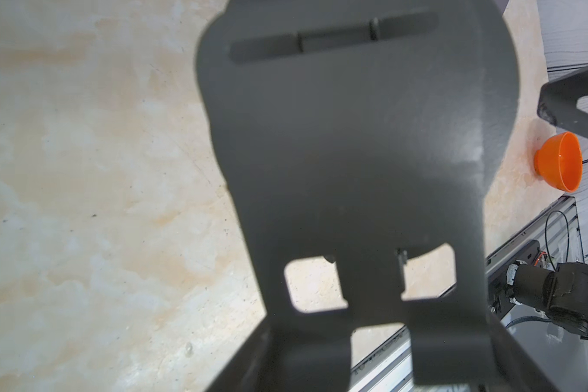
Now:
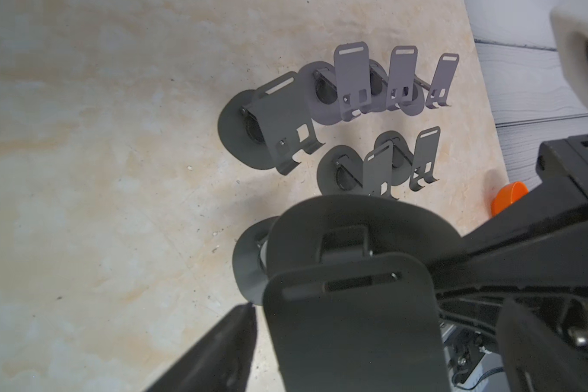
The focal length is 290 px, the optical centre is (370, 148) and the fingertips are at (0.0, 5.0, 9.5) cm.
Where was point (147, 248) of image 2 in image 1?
[177, 174]
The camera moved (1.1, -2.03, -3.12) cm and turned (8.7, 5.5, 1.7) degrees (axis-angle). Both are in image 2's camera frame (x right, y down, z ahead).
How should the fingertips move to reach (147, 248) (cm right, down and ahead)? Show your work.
Match in image 1: (177, 174)
Lens distortion: small
Without the rotation = (177, 174) rotated by (-8.7, -5.5, -1.7) degrees = (129, 230)
Disparity in x = 129 − 147 = -18 px
Pixels from centre = 129 − 370 = -241 px
Depth = (focal length × move right − pixels from centre × move ahead) / disparity = (290 × 1.1 − (-241) × (-3.12)) / (-18) = (319 − 751.92) / (-18) = -432.92 / (-18) = 24.1 cm
Right of the camera ≈ -18.6 cm
Down from the camera ≈ 7.8 cm
Offset = (right, down, depth) − fingertips = (-18.6, 7.8, 24.1) − (0.0, 5.0, 9.5) = (-18.6, 2.8, 14.6) cm
Between the fingers? no
